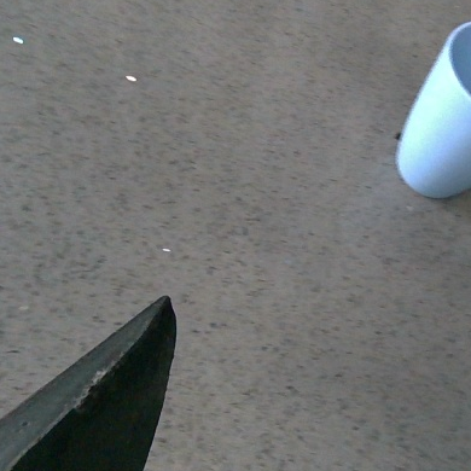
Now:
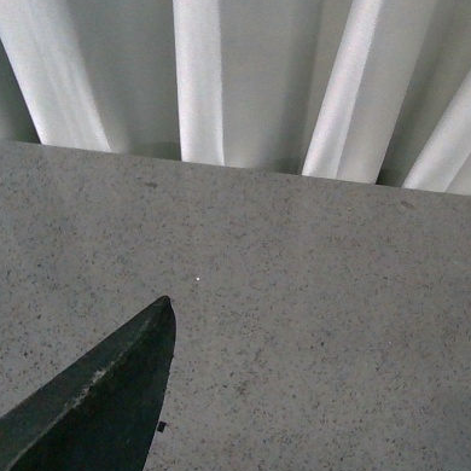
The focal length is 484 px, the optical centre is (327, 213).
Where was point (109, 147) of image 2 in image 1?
out of view
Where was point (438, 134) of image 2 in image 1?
out of view
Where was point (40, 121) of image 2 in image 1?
out of view
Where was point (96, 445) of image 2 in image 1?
on the gripper
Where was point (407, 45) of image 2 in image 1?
out of view
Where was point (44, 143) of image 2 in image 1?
out of view
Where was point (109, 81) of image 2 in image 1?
out of view
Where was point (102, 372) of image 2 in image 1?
on the gripper
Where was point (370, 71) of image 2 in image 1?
out of view
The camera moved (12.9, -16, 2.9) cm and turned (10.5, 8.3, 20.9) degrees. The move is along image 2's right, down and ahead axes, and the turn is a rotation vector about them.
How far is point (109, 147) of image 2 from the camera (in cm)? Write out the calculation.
Same point in image 1: out of view, so can't triangulate
Depth by eye ≈ 53.3 cm
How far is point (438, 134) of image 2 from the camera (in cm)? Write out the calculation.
Same point in image 1: out of view, so can't triangulate
Depth by eye ≈ 50.4 cm
